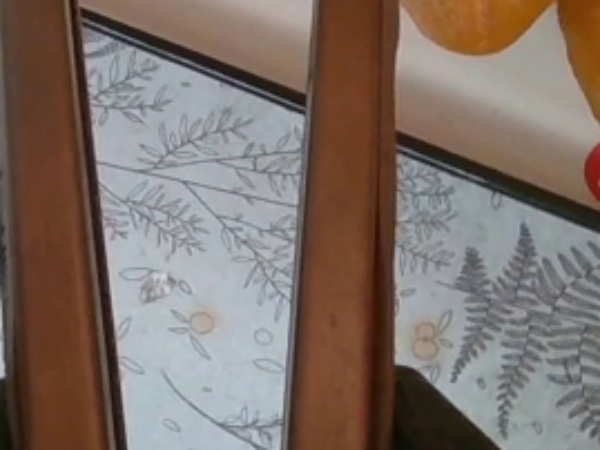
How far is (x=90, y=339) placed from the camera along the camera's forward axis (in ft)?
0.267

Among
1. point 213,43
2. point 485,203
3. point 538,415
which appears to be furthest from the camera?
point 538,415

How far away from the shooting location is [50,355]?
0.080m

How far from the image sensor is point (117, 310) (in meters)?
0.310

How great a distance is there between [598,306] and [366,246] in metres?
0.245

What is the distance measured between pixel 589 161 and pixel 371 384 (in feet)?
0.748

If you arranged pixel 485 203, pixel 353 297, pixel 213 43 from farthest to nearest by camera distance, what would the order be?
pixel 485 203 → pixel 213 43 → pixel 353 297

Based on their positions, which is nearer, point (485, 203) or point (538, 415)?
point (485, 203)

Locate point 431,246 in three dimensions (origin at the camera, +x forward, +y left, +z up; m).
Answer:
(0.306, -0.044, -0.006)

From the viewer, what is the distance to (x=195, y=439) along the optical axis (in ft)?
1.066

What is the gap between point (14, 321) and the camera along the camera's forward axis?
0.081 metres

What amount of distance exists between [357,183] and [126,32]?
0.194 meters

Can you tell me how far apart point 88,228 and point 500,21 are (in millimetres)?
194

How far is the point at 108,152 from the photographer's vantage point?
293 mm

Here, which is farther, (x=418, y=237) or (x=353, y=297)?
(x=418, y=237)

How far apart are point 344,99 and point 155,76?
205 millimetres

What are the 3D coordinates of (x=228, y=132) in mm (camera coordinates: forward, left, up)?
(293, 24, 31)

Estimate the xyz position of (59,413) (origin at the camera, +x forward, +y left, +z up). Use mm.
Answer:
(79, 22, -17)

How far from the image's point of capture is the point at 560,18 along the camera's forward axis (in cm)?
26.9

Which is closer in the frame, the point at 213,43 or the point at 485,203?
the point at 213,43

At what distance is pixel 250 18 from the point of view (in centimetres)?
27.9

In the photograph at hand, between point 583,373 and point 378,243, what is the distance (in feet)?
0.827

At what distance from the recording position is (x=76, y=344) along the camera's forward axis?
0.265ft
